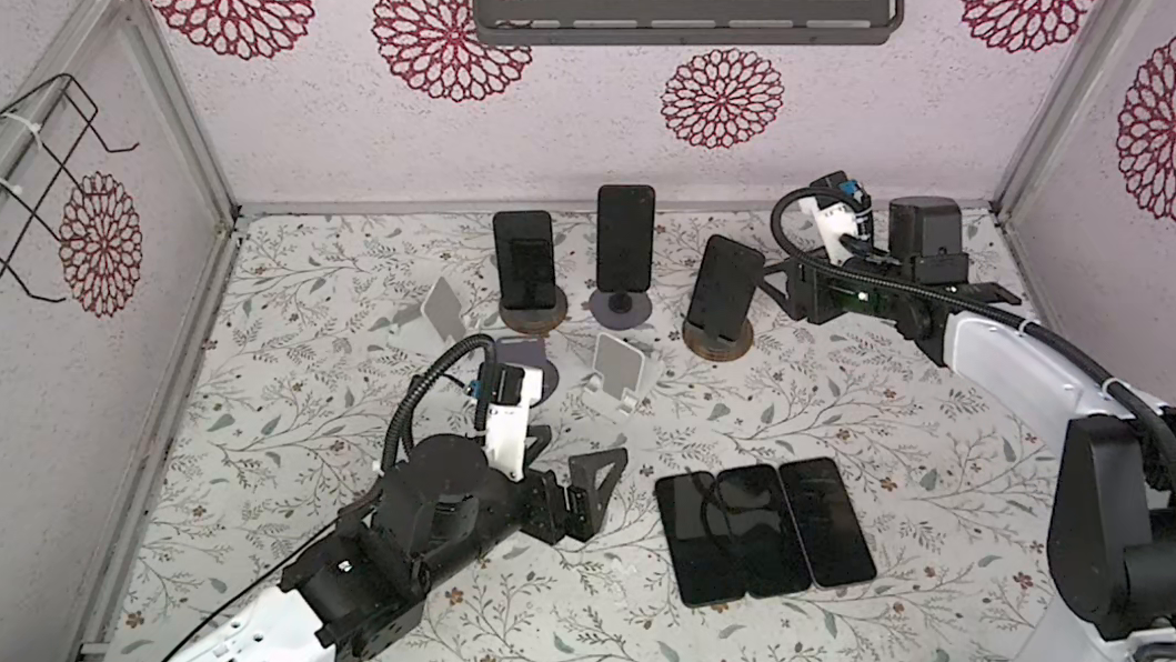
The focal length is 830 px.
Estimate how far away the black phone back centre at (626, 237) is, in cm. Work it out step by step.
Edges: (626, 183), (626, 291)
Actual span ≈ 14.2 cm
Span in pixels = 291 - 183 = 108 px
Depth = focal length × actual span / span in pixels = 830 × 14.2 / 108 = 109.1 cm
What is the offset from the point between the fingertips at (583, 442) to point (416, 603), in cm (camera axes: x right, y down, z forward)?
-11.7, 7.8, -18.1
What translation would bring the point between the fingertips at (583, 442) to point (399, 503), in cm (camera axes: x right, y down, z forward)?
-12.4, 0.2, -20.4
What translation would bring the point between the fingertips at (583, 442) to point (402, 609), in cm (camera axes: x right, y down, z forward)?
-12.6, 8.0, -18.8
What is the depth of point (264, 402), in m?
1.023
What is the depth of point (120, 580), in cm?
90.2
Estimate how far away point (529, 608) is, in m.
0.869
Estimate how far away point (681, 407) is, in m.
1.022
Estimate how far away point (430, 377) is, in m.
0.551
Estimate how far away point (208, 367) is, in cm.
107.3
